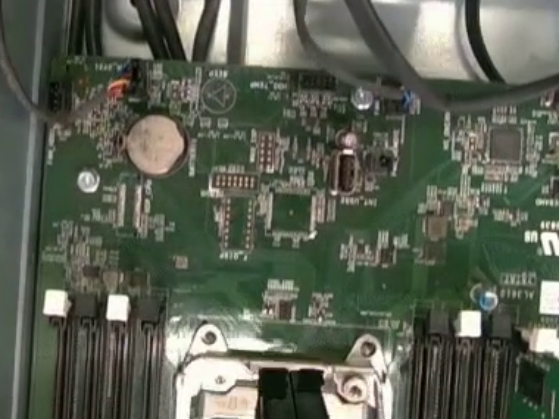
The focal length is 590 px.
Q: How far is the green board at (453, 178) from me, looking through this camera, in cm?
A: Approximately 21 cm.
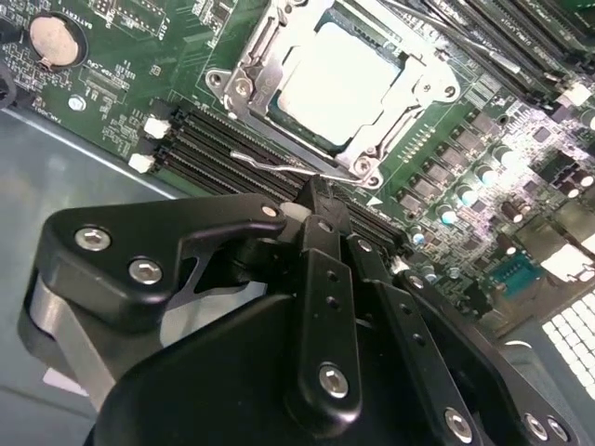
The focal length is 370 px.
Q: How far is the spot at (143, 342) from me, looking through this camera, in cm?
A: Approximately 7 cm.
